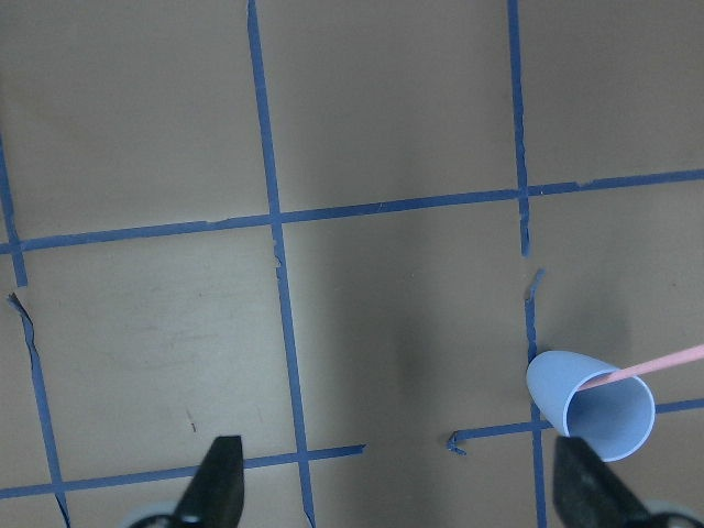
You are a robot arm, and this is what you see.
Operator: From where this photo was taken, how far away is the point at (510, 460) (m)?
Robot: Roughly 0.524 m.
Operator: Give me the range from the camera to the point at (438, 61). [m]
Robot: Around 0.475 m.
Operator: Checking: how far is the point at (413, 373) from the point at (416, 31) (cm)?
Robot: 32.5 cm or so.
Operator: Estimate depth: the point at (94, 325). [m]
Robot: It's 0.480 m away.
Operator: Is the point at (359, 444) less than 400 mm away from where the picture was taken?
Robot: no
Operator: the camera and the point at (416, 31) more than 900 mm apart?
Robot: no
